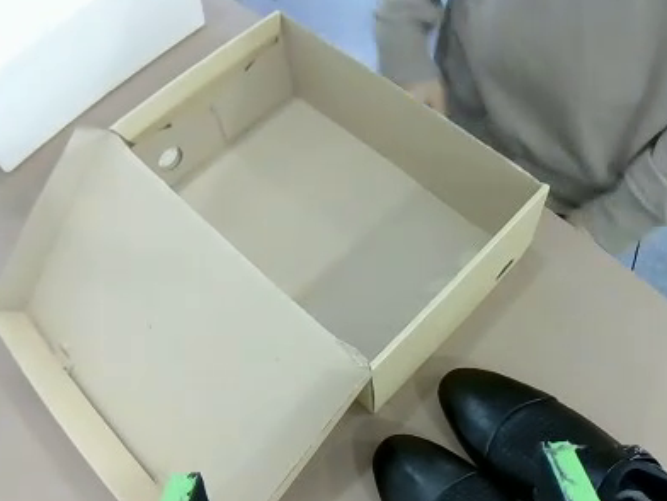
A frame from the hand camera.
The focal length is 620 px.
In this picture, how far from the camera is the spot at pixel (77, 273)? 555 millimetres
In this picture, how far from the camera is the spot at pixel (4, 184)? 688 millimetres
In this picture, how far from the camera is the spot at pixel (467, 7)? 651 millimetres
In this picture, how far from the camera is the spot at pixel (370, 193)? 632 millimetres
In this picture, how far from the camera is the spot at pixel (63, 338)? 566 millimetres
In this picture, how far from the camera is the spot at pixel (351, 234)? 611 millimetres
